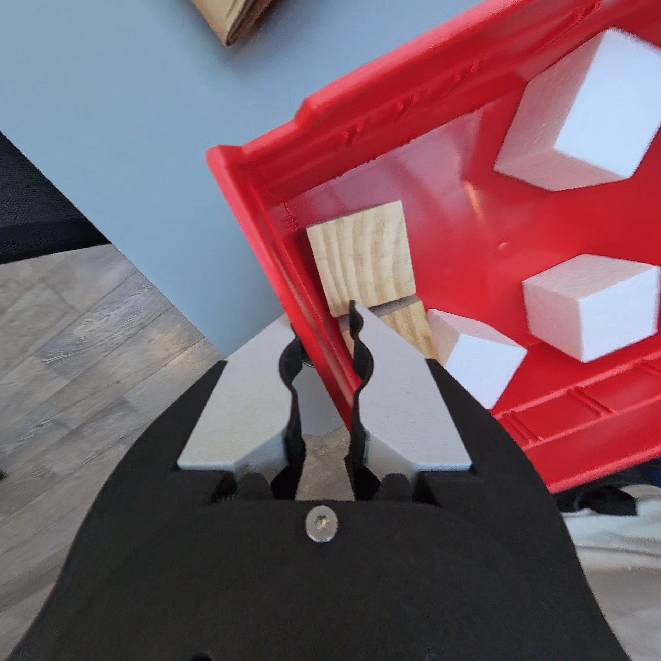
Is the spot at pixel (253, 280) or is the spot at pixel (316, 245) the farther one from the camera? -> the spot at pixel (253, 280)
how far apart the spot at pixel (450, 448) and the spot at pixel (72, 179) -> 24.1 cm
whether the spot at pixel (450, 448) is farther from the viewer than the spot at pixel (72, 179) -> nope
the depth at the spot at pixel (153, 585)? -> 4.3 cm
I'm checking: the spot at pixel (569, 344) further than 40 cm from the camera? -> nope
